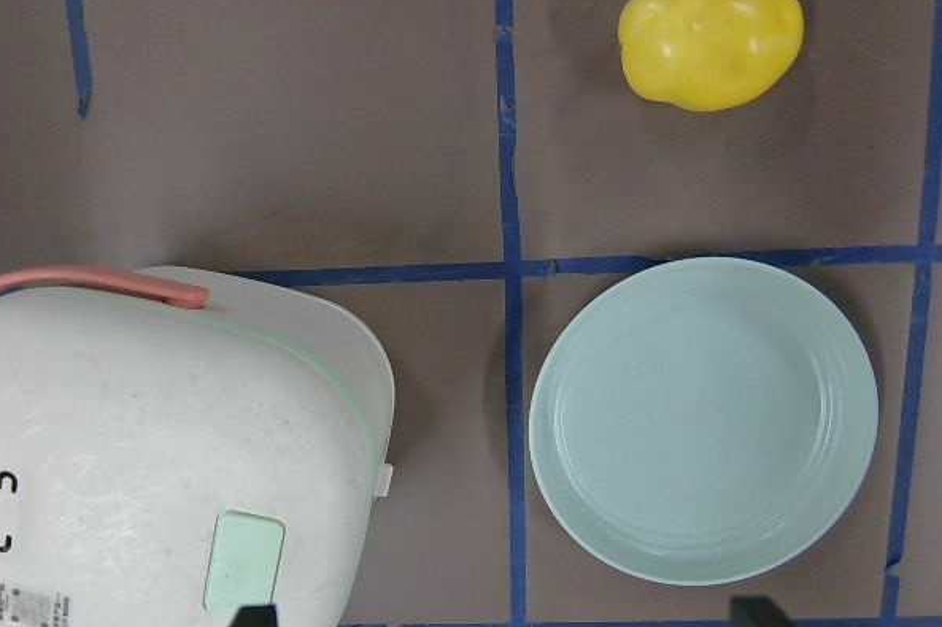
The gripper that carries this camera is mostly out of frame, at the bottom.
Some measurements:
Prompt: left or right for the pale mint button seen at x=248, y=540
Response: left

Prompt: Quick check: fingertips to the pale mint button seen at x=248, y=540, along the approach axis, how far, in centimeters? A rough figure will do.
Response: 12

